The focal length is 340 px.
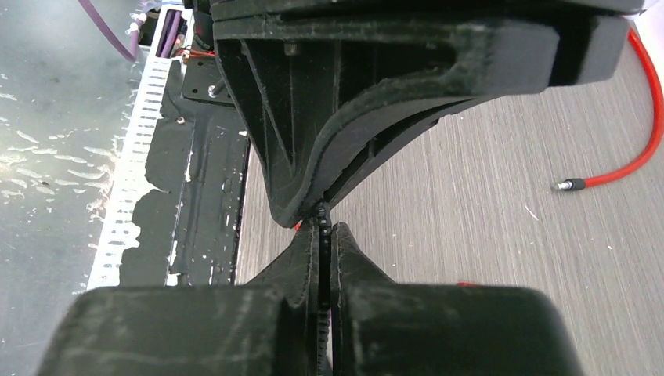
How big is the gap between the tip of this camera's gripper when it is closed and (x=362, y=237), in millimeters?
245

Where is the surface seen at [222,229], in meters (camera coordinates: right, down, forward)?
(-0.118, 0.042, 0.358)

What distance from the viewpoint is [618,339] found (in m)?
0.414

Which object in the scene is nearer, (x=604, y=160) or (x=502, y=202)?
(x=502, y=202)

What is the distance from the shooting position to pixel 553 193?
473mm

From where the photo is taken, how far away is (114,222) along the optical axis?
335 millimetres

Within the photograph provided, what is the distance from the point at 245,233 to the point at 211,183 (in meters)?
0.067

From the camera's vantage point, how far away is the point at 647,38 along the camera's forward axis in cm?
66.9

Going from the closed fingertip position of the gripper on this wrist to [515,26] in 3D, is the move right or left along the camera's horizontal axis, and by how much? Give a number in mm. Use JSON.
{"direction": "right", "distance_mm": 29}

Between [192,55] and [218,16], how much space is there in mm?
363

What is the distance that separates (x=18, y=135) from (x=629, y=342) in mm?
736

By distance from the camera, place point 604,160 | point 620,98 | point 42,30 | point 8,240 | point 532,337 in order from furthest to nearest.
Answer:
point 620,98 > point 604,160 > point 42,30 > point 8,240 > point 532,337

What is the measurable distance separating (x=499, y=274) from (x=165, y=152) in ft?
1.360

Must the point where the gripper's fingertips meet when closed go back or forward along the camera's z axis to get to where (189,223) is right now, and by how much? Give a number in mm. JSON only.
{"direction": "forward", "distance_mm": 202}

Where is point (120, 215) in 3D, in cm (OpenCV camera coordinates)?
(-21.4, 2.7, 33.8)

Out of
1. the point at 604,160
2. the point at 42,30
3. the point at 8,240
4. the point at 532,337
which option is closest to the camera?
the point at 532,337

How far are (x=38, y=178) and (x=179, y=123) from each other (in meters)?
0.144

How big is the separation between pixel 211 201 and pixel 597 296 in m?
0.491

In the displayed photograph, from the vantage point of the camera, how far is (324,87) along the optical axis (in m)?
0.087

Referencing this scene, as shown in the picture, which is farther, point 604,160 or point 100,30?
point 604,160

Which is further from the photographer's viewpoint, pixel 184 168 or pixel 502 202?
pixel 502 202

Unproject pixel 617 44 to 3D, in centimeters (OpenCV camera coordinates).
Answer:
(6.0, -3.1, 7.1)

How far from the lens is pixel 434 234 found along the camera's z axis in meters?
0.410

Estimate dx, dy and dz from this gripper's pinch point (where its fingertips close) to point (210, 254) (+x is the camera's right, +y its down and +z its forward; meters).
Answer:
(-0.124, 0.050, 0.197)

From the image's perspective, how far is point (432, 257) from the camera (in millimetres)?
399

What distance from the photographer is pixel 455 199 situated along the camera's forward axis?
0.434 meters

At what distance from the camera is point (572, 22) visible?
61 millimetres
